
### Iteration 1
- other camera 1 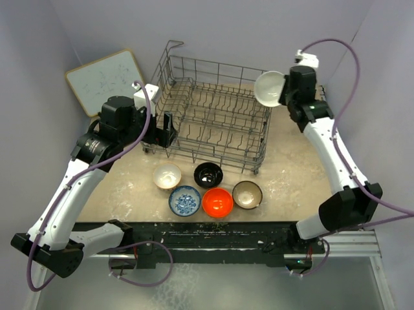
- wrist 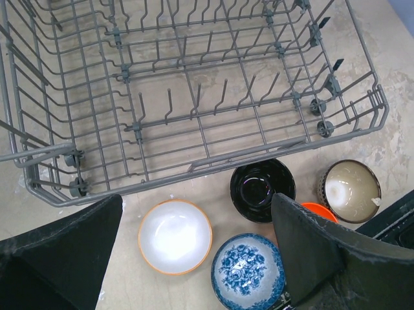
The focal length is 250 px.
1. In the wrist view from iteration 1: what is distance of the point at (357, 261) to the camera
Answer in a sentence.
The distance between the camera and the point at (357, 261) comes out to 6 cm.
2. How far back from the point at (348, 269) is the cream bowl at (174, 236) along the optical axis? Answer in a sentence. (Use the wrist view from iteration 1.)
The depth offset of the cream bowl at (174, 236) relative to the point at (348, 269) is 36 cm.

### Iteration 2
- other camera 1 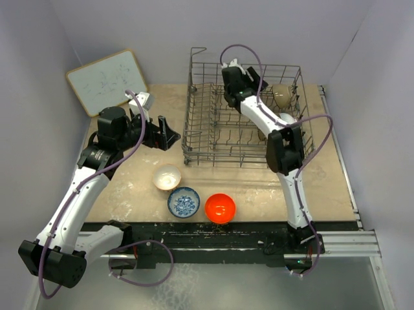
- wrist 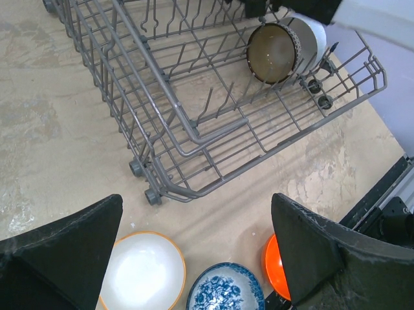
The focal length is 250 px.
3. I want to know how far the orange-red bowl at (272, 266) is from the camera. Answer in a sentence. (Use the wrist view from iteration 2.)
The orange-red bowl at (272, 266) sits 42 cm from the camera.
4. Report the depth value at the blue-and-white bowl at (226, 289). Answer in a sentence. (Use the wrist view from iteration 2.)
The camera is separated from the blue-and-white bowl at (226, 289) by 40 cm.

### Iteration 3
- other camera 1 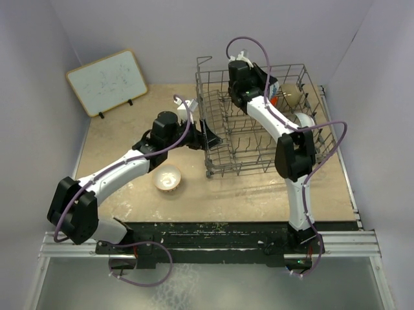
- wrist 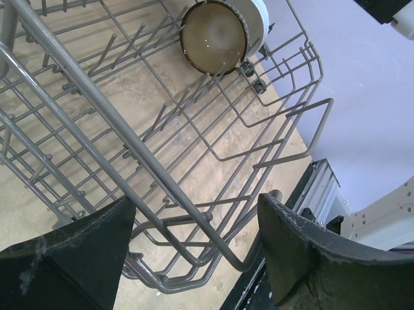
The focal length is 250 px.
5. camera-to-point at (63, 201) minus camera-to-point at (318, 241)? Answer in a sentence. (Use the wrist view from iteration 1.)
Compared with the point at (318, 241), the point at (63, 201) is farther from the lens by 20 cm.
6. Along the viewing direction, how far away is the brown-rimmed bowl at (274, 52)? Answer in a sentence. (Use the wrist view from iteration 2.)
The brown-rimmed bowl at (274, 52) lies at roughly 49 cm from the camera.
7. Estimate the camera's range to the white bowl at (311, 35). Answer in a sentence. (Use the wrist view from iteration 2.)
The white bowl at (311, 35) lies at roughly 47 cm from the camera.
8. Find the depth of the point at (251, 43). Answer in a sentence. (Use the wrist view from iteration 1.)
The point at (251, 43) appears at a camera distance of 53 cm.
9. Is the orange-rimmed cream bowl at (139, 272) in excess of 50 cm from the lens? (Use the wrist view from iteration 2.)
no
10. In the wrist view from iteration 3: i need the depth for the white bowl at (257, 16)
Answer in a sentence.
The distance from the camera to the white bowl at (257, 16) is 35 cm.
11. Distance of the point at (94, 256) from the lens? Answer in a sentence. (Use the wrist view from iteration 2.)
From the look of it, the point at (94, 256) is 11 cm from the camera.
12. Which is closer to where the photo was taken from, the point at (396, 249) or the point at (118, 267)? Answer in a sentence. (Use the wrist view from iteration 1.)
Comparing how far the point at (396, 249) and the point at (118, 267) are from the camera, the nearer is the point at (396, 249).
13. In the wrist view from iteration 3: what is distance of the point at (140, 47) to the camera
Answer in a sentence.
The depth at the point at (140, 47) is 39 cm.
